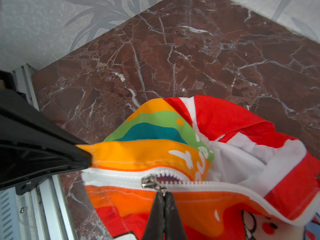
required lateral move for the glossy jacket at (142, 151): left
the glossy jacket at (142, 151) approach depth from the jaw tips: 2.8 centimeters
